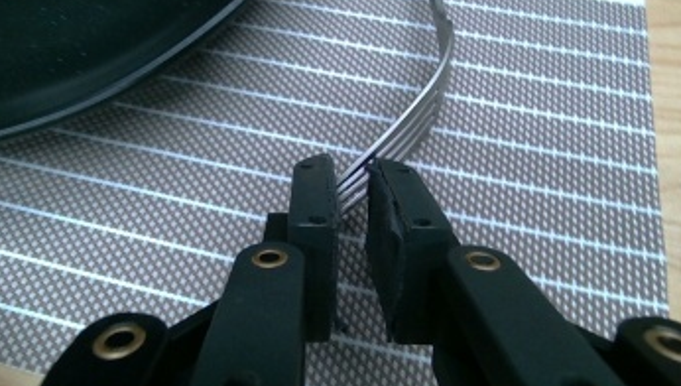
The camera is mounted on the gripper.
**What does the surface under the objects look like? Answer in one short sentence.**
It is a grey-brown woven mat with pale stripes.

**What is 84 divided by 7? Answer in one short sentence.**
84 divided by 7 is 12.

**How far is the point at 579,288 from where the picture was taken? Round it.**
About 11 centimeters

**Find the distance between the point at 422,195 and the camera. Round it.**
About 8 centimeters

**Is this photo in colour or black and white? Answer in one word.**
Colour

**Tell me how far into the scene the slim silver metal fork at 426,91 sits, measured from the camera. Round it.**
About 12 centimeters

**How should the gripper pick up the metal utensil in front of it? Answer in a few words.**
Close the jaws gently around it

